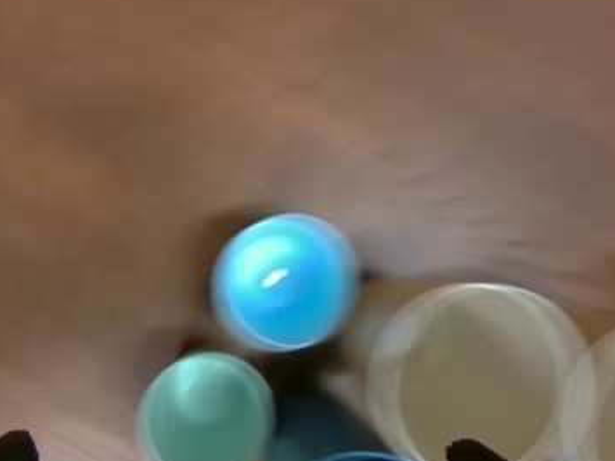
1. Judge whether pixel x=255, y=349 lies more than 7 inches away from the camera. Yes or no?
Yes
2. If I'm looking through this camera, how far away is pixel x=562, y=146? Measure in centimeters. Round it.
44 centimeters
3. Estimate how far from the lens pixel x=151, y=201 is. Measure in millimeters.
394 millimeters
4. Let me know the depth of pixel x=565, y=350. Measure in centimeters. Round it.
27 centimeters
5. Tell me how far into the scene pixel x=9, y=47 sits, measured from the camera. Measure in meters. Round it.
0.38 meters
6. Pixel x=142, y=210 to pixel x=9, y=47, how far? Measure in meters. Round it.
0.15 meters
